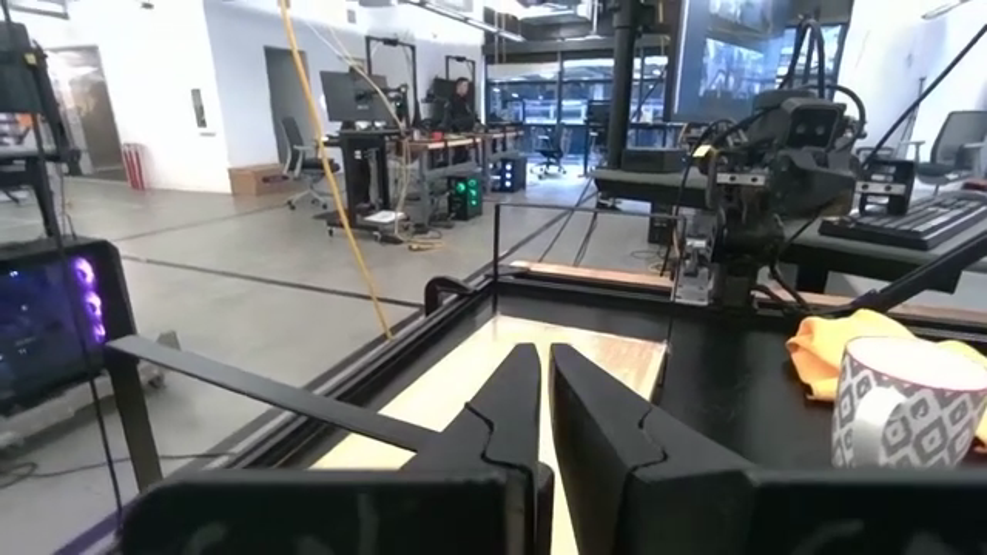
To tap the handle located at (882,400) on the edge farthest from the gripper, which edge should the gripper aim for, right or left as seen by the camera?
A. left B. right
B
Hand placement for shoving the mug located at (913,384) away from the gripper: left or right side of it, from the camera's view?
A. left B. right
A
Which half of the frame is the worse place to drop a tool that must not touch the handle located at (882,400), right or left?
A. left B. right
B
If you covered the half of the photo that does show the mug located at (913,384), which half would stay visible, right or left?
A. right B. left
B
